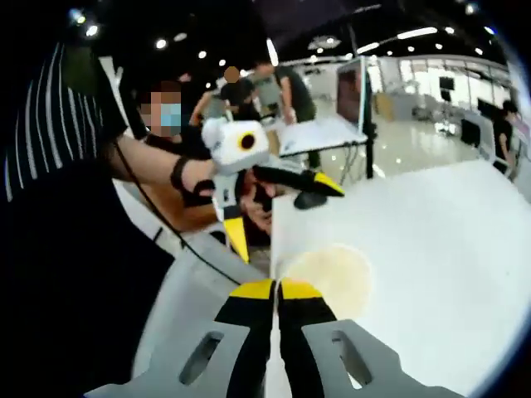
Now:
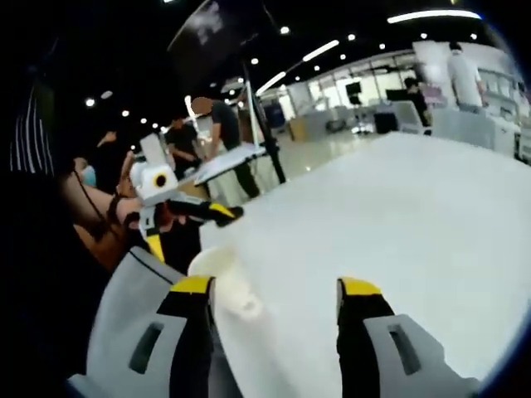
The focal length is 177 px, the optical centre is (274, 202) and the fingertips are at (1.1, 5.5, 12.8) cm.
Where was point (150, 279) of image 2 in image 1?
[212, 278]
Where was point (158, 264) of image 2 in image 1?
[226, 259]
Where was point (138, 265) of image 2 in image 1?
[200, 263]
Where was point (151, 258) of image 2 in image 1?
[219, 251]
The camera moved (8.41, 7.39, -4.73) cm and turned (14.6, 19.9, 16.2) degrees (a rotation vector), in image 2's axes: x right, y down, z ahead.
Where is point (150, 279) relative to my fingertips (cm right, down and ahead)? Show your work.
Match in image 1: (212, 278)
Lens distortion: too large to triangulate
Estimated depth ≈ 21.3 cm
Right of the camera ≈ -20.1 cm
Down from the camera ≈ 12.5 cm
Offset = (right, down, depth) − fingertips = (-20.1, 12.5, 21.3) − (1.1, 5.5, 12.8) = (-21.2, 7.0, 8.5) cm
Between the fingers? no
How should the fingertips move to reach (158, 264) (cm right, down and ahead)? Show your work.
Match in image 1: (226, 259)
Lens distortion: too large to triangulate
Estimated depth ≈ 24.7 cm
Right of the camera ≈ -20.5 cm
Down from the camera ≈ 10.9 cm
Offset = (right, down, depth) − fingertips = (-20.5, 10.9, 24.7) − (1.1, 5.5, 12.8) = (-21.6, 5.4, 11.9) cm
Between the fingers? no
